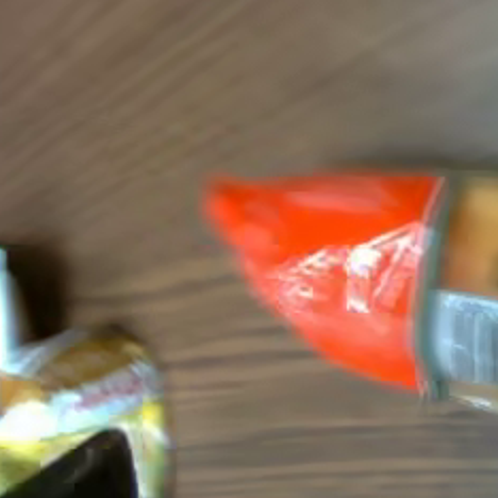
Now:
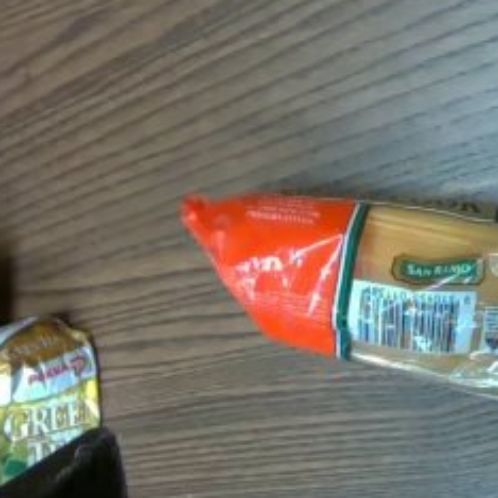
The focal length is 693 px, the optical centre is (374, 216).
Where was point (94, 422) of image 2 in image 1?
[160, 451]
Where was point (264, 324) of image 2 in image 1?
[323, 350]
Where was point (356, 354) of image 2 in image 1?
[454, 394]
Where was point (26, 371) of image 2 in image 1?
[67, 396]
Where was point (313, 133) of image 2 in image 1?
[392, 83]
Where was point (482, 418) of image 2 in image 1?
out of view
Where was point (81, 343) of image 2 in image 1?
[131, 361]
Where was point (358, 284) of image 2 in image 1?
[447, 297]
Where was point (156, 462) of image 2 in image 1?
out of view
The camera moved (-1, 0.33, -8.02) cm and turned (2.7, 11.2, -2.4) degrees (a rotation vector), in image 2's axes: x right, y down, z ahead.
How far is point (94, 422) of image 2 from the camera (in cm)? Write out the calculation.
In image 1: (160, 451)
Lens distortion: small
With the camera's turn undone = (160, 451) rotated by (-2.7, -11.2, 2.4) degrees = (-18, 498)
Shift in x = -18 - 94 = -112 px
Pixels from centre = -18 - 374 = -392 px
Depth = (focal length * move right - pixels from centre * move ahead) / shift = (693 * (-1) - (-392) * (-8.02)) / (-112) = (-693 - 3143.84) / (-112) = -3836.84 / (-112) = 34.3 cm
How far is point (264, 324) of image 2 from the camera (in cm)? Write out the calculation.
In image 1: (323, 350)
Lens distortion: small
With the camera's turn undone = (323, 350) rotated by (-2.7, -11.2, 2.4) degrees = (175, 384)
Shift in x = 175 - 264 = -89 px
Pixels from centre = 175 - 374 = -199 px
Depth = (focal length * move right - pixels from centre * move ahead) / shift = (693 * (-1) - (-199) * (-8.02)) / (-89) = (-693 - 1595.98) / (-89) = -2288.98 / (-89) = 25.7 cm
